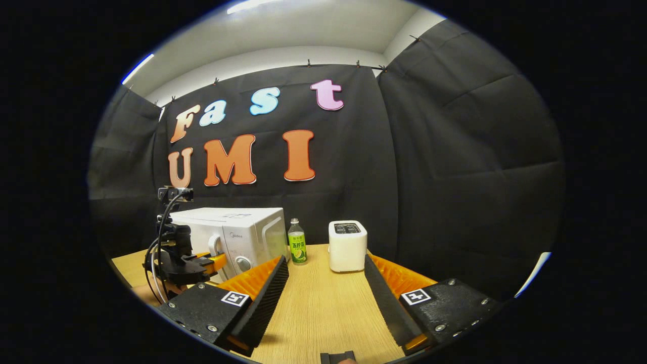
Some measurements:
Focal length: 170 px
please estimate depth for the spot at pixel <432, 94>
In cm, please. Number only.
54.1
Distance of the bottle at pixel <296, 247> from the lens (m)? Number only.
0.543
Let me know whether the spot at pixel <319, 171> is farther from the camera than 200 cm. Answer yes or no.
No.
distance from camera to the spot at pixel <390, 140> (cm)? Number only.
80.4
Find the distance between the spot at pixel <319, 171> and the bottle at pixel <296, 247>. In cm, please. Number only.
43.8
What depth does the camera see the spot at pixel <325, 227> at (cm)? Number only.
80.7
